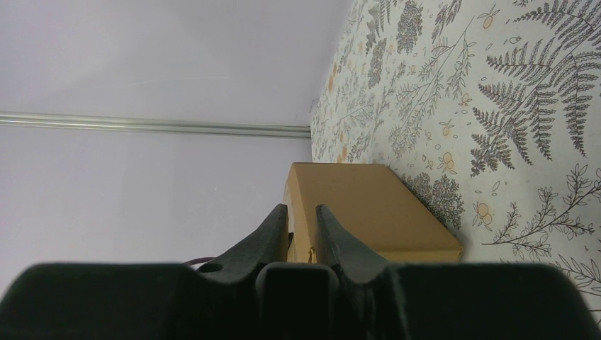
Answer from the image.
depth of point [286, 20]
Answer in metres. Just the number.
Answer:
0.614
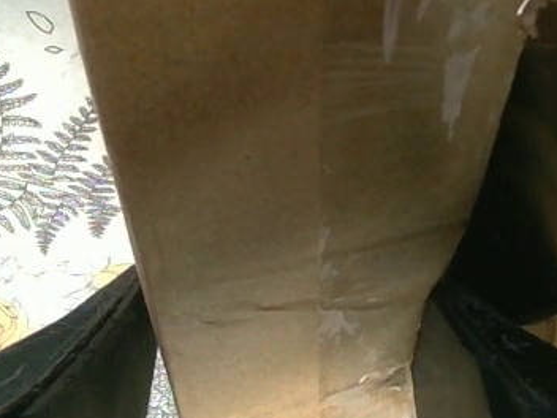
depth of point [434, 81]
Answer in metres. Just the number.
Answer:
0.081
